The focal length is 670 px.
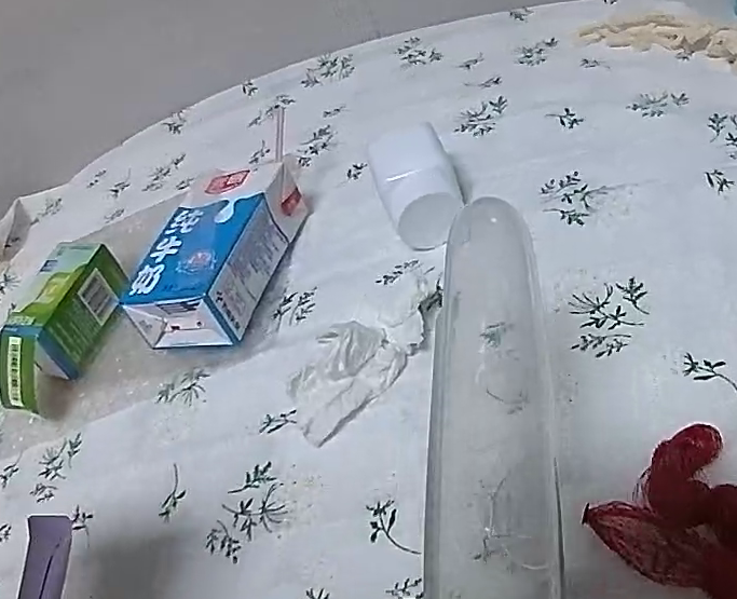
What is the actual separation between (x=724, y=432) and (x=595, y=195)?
0.157m

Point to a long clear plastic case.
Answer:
[495,515]

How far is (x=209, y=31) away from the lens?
548 millimetres

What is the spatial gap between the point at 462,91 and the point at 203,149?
0.224m

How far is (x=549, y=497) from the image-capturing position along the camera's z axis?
131mm

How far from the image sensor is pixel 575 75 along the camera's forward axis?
0.433m

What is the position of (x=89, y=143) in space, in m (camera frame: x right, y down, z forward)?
(-0.281, -0.167, 0.616)

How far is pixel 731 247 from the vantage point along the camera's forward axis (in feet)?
0.928

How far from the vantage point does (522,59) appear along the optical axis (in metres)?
0.474

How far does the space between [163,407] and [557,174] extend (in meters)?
0.249

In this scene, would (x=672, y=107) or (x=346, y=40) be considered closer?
(x=672, y=107)

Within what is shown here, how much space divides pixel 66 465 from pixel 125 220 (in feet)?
0.693

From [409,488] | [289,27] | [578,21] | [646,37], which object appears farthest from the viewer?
[289,27]

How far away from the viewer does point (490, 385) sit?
147 millimetres

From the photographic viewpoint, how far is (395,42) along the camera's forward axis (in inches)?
21.50

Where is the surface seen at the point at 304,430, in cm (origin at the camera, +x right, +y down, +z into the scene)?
(-2.9, 5.8, 29.7)

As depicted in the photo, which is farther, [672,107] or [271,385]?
[672,107]

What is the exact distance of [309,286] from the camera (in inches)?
14.47
